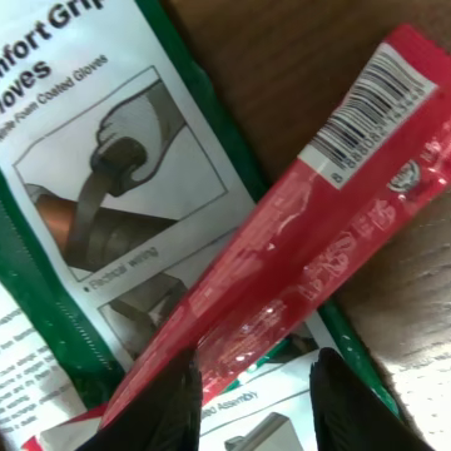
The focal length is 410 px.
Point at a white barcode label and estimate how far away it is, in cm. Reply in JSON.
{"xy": [390, 93], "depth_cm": 8.2}
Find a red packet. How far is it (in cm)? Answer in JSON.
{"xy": [417, 118], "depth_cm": 8.1}
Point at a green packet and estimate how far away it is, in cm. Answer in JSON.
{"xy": [55, 182], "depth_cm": 11.2}
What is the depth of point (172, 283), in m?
0.11
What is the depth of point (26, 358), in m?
0.13
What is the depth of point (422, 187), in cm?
8.4
